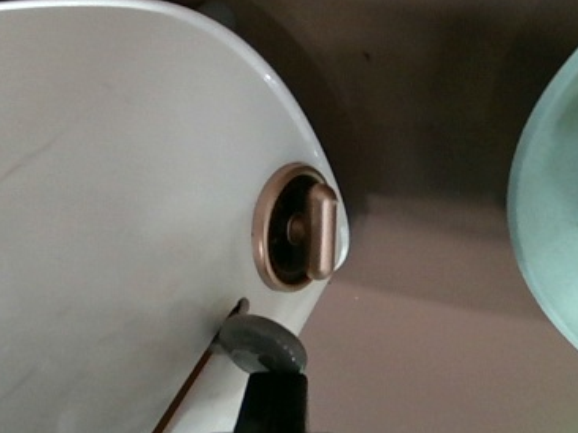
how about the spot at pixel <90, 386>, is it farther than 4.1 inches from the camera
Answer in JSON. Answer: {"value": true}
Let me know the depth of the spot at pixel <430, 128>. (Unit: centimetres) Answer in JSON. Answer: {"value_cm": 19.0}
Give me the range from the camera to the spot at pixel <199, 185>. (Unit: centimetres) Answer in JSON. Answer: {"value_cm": 16.1}
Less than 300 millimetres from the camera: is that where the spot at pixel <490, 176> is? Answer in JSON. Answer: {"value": true}
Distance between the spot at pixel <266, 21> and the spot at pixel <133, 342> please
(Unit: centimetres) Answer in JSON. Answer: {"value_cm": 10.5}
